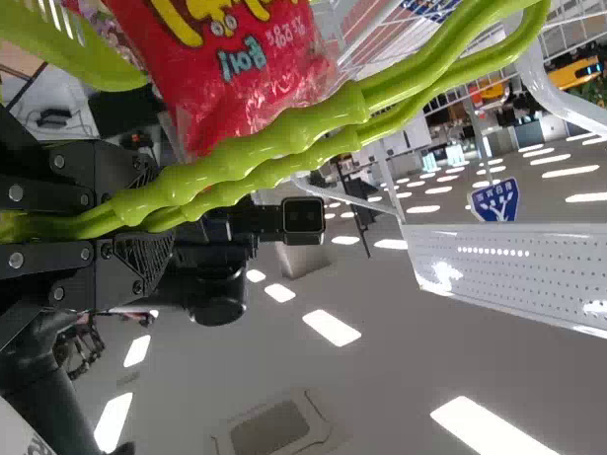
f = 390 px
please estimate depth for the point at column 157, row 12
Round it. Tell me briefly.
19 cm, roughly.
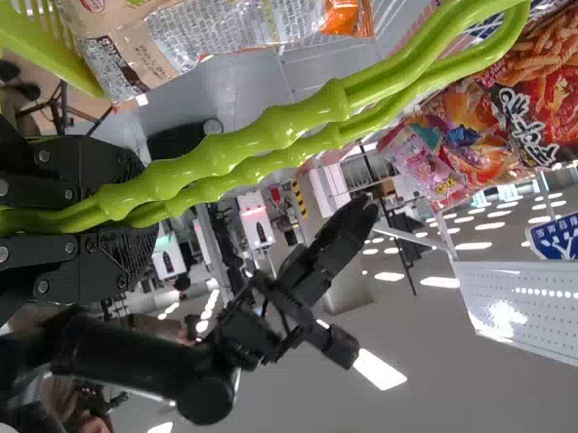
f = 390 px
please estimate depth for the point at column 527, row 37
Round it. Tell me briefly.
50 cm, roughly.
